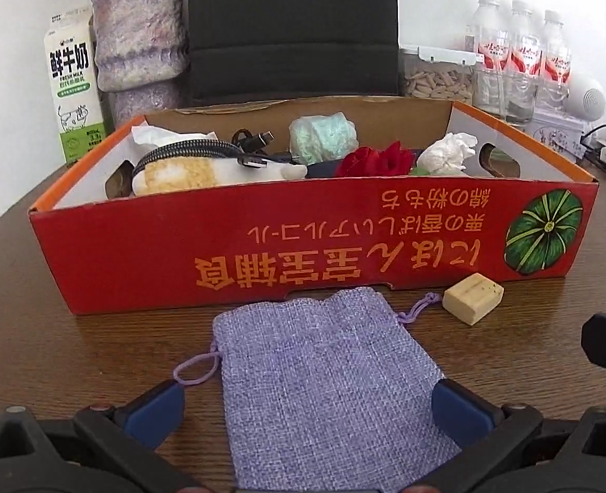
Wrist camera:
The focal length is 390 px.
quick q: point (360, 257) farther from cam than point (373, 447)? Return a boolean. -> true
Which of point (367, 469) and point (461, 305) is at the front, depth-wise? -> point (367, 469)
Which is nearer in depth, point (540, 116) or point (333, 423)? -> point (333, 423)
